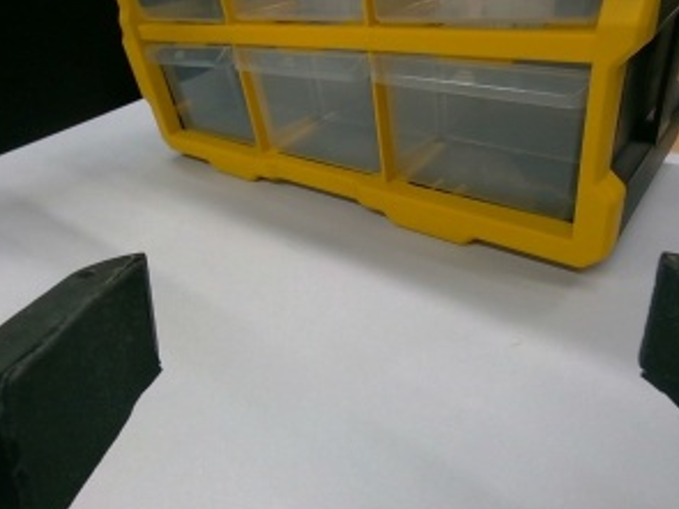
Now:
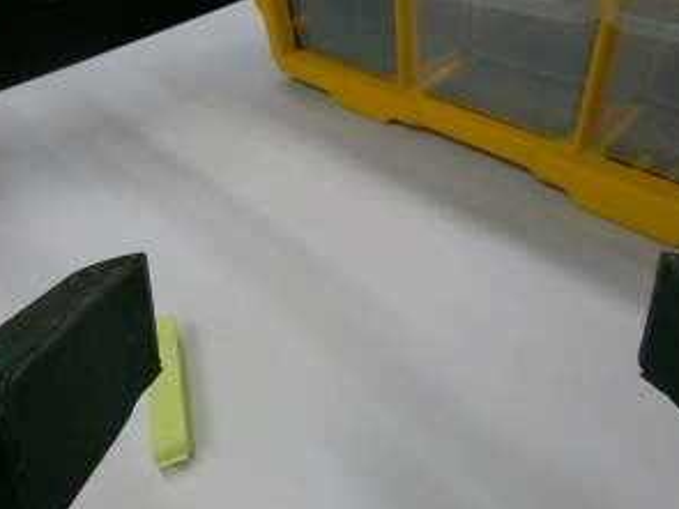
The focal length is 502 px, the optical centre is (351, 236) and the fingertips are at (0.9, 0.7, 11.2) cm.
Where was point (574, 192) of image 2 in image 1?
[390, 213]
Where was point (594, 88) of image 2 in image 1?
[383, 129]
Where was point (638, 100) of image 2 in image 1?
[440, 139]
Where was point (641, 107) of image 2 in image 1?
[441, 144]
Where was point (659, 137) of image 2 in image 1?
[452, 164]
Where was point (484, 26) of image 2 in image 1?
[328, 96]
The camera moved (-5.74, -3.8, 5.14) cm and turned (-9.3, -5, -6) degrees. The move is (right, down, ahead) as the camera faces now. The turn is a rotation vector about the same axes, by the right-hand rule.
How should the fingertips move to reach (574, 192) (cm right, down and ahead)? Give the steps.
Same point in image 1: (390, 213)
Lens distortion: small
With the camera's turn undone = (390, 213) rotated by (9.3, 5, 6) degrees = (442, 136)
Parallax in x = 442 - 574 = -132 px
Pixels from centre = 442 - 351 = 91 px
Depth = (focal length * move right - pixels from centre * move ahead) / parallax = (502 * (-5.74) - 91 * 5.14) / (-132) = (-2881.48 - 467.74) / (-132) = -3349.22 / (-132) = 25.4 cm
Right of the camera = (x - centre x) * depth / focal length = (574 - 351) * 25.4 / 502 = 11.3 cm
Down from the camera = (y - centre y) * depth / focal length = (192 - 236) * 25.4 / 502 = -2.2 cm
From the fingertips = (right, down, depth) - fingertips = (11.3, -2.2, 25.4) - (0.9, 0.7, 11.2) = (10.4, -2.9, 14.2) cm
Between the fingers? no
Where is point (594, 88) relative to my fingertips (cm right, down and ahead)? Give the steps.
Same point in image 1: (383, 129)
Lens distortion: small
With the camera's turn undone = (383, 129) rotated by (9.3, 5, 6) degrees = (446, 45)
Parallax in x = 446 - 594 = -148 px
Pixels from centre = 446 - 351 = 95 px
Depth = (focal length * move right - pixels from centre * move ahead) / parallax = (502 * (-5.74) - 95 * 5.14) / (-148) = (-2881.48 - 488.3) / (-148) = -3369.78 / (-148) = 22.8 cm
Right of the camera: about 11.2 cm
Down from the camera: about -6.8 cm
From the fingertips = (right, down, depth) - fingertips = (11.2, -6.8, 22.8) - (0.9, 0.7, 11.2) = (10.3, -7.5, 11.6) cm
Between the fingers? no
